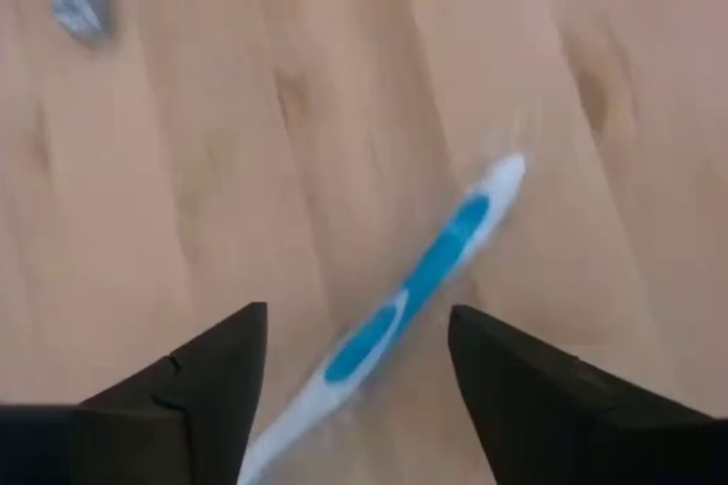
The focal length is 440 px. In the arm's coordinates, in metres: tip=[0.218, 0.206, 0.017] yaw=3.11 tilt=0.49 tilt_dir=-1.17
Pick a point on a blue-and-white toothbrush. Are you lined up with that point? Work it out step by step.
Blue-and-white toothbrush: at (357, 356)
Where the gripper would land: (374, 314)
Error right in the picture: about -0.005 m
Error up in the picture: about -0.012 m
Picture right, in the arm's axes = (cos(yaw), sin(yaw)) = (cos(3.11), sin(3.11)) = (-1.000, 0.032)
Picture up, in the arm's axes = (-sin(yaw), cos(yaw)) = (-0.032, -1.000)
Move = error right * picture right + error up * picture up = -0.005 * (-1.000, 0.032) + (-0.012) * (-0.032, -1.000) = (0.005, 0.012) m
Target = tip + move = (0.218, 0.206) + (0.005, 0.012) = (0.223, 0.218) m
Distance to move = sqrt(0.005^2 + 0.012^2) = 0.013 m
Lined up (within 0.02 m)? 0.013 < 0.02, so yes
